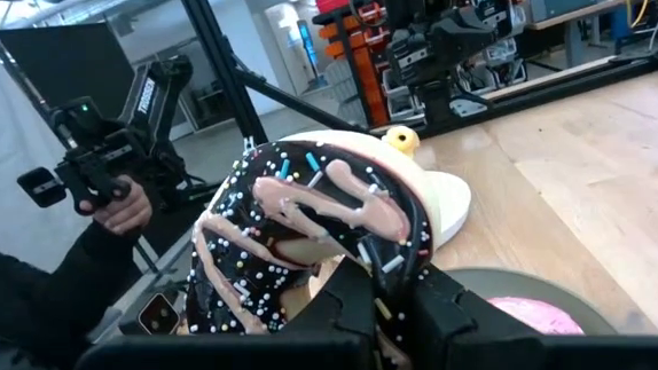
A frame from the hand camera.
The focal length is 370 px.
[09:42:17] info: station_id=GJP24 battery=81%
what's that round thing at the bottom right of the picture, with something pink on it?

it's a greyish plate or shallow bowl.

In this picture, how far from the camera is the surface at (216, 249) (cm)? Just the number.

10.1

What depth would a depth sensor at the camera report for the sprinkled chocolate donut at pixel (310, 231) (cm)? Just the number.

9.3

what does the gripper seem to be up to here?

picking up or moving a donut

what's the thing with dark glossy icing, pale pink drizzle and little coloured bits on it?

it's a chocolate donut with sprinkles, probably a toy one.

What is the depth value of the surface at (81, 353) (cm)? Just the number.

75.8

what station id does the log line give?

GJP24

